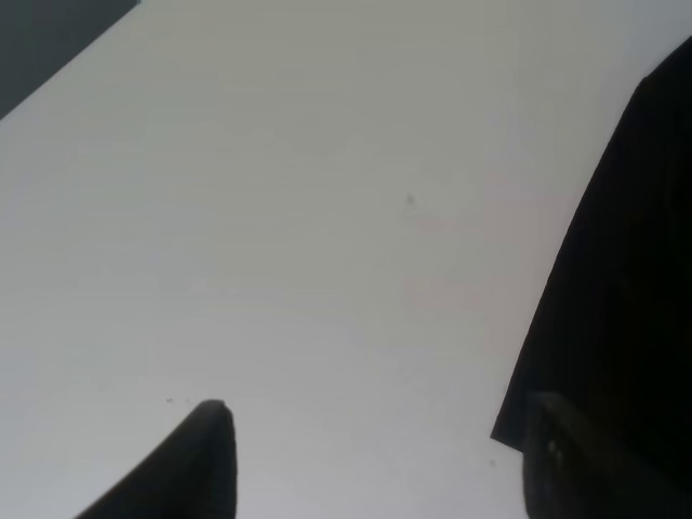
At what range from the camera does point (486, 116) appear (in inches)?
11.49

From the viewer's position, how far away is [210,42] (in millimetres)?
318

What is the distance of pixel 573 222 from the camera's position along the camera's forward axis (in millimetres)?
279

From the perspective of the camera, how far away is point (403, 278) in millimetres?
291

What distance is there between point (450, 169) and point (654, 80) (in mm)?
92

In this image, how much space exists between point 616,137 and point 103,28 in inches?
10.11

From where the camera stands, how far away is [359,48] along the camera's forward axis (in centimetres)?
30.6

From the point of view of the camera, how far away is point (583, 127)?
0.285m

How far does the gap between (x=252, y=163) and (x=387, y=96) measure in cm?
7.0

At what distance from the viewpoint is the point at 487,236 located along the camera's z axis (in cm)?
28.7

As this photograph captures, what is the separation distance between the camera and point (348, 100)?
0.303m

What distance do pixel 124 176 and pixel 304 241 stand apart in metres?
0.095

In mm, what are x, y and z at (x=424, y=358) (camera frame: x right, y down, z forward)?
(35, 44, 285)

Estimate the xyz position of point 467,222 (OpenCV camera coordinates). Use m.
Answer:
(0.054, -0.015, 0.289)

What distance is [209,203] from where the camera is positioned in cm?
30.9

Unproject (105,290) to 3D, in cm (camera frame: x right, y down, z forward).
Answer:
(-11.3, 1.6, 31.3)

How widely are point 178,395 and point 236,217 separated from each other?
85 millimetres

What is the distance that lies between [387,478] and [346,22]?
0.206 metres
